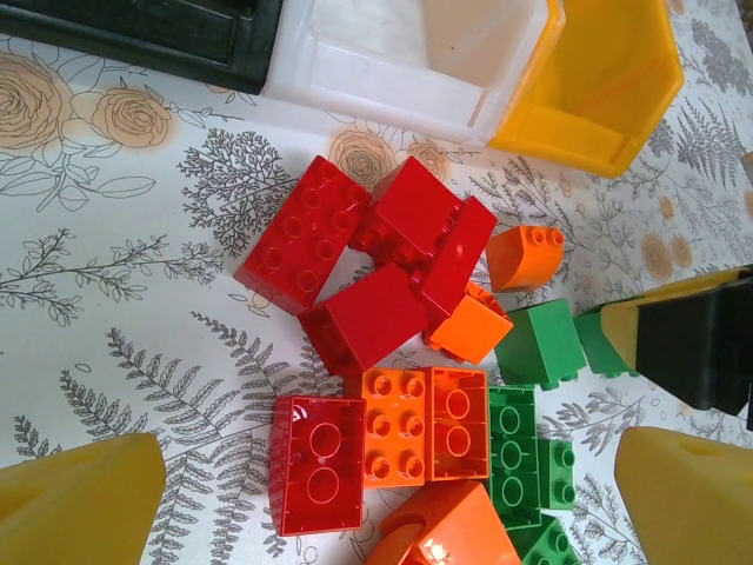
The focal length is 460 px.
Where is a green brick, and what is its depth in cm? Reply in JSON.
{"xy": [539, 352], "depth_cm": 22.8}
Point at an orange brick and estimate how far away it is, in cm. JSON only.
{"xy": [393, 393], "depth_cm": 19.4}
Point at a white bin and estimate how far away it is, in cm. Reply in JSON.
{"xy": [464, 67], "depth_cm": 24.7}
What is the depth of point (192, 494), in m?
0.166
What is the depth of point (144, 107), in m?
0.189
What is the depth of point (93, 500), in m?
0.074
